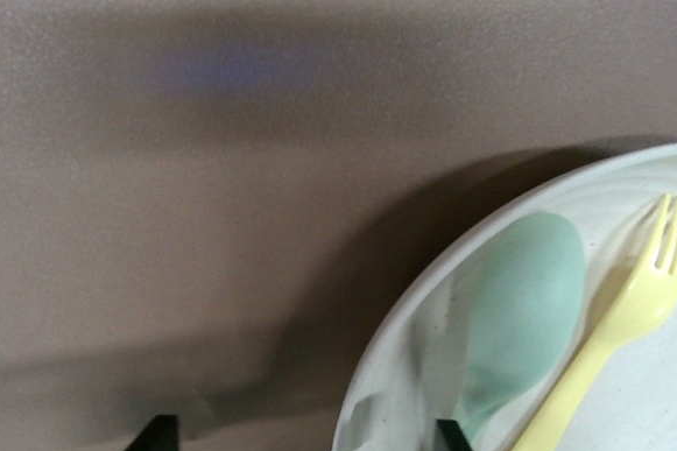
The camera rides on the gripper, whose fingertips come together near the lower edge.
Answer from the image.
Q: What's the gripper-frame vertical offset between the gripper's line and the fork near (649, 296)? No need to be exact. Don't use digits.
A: Up by fifty-five millimetres
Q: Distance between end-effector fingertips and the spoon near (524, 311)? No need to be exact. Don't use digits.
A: Eighty-nine millimetres
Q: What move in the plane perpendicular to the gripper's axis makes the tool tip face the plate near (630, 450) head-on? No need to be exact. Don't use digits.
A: Right by one hundred forty-seven millimetres and down by twenty-three millimetres
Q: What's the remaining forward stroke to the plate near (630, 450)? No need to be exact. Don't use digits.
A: Forty-two millimetres
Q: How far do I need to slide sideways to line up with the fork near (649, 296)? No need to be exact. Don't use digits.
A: Right by one hundred twenty millimetres
